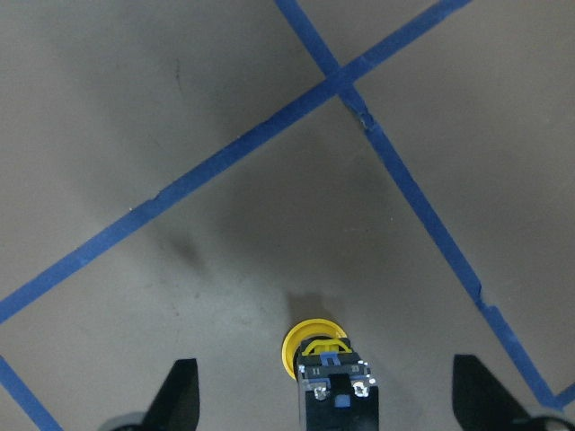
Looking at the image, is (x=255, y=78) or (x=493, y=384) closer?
(x=493, y=384)

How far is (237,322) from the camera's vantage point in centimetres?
23.3

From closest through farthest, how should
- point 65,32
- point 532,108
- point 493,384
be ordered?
point 493,384 → point 65,32 → point 532,108

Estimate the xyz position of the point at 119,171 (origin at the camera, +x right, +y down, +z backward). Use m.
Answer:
(-0.090, -0.024, -0.220)

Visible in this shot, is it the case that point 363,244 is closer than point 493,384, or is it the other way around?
point 493,384

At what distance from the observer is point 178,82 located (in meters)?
0.219

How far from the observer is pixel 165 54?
0.217 m

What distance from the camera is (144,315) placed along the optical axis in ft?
0.750

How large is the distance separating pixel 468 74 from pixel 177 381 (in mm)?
214

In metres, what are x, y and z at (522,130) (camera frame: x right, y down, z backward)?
(0.133, -0.050, -0.238)

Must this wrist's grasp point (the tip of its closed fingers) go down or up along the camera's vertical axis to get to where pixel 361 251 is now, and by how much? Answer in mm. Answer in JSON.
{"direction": "up", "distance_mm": 38}

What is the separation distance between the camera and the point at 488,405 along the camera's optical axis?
11.9cm

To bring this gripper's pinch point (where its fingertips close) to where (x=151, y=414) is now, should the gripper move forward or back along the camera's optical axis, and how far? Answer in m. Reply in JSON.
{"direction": "back", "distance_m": 0.049}

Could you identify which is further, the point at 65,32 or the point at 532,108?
the point at 532,108

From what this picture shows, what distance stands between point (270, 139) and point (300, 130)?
0.66 inches

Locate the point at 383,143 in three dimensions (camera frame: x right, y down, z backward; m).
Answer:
(0.052, -0.041, -0.231)

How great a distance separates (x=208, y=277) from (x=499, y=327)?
17.3 centimetres

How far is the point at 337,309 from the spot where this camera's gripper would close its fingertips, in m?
0.079

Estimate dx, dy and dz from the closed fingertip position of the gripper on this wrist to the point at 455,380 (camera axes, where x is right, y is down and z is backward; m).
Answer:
(0.044, -0.001, 0.017)

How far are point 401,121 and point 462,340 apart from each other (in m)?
0.133

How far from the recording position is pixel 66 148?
217 millimetres

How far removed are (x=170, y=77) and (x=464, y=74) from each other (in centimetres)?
16.1

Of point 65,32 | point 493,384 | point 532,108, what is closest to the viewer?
point 493,384

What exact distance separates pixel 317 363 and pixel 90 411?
138 millimetres

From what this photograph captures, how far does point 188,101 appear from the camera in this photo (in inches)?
8.67

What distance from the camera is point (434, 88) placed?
231mm

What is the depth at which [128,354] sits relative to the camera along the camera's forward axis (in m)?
0.230
